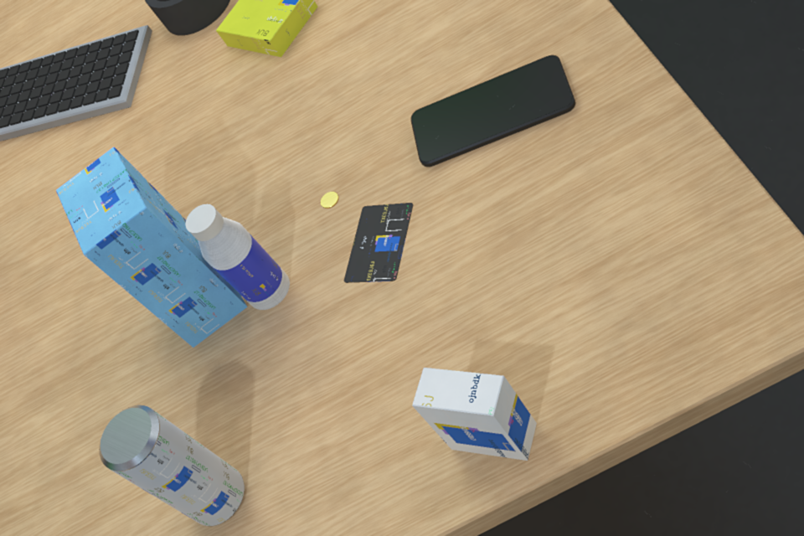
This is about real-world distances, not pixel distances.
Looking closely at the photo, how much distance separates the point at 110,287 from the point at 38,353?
0.099 metres

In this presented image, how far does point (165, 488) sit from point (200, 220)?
0.230m

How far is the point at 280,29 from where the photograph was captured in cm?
111.4

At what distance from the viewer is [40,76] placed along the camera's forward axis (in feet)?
4.193

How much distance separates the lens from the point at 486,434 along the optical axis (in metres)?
0.720

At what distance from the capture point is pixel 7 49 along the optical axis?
137.9 cm

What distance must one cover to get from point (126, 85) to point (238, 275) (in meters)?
0.426

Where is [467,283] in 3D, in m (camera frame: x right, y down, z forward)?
(0.057, 0.013, 0.857)

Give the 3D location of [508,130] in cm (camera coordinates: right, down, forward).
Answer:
(10.0, -12.9, 92.2)

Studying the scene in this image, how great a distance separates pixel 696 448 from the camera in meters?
1.577

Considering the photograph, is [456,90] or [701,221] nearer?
[701,221]

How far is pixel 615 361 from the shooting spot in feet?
2.501

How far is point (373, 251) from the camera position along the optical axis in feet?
3.009

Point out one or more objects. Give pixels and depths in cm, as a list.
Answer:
- phone (492, 110): 94.3 cm
- coin (329, 200): 97.3 cm

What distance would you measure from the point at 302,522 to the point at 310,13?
0.611m

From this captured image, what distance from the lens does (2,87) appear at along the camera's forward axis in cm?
130.1

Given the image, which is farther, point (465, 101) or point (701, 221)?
point (465, 101)

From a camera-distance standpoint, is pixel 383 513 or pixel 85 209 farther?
pixel 85 209
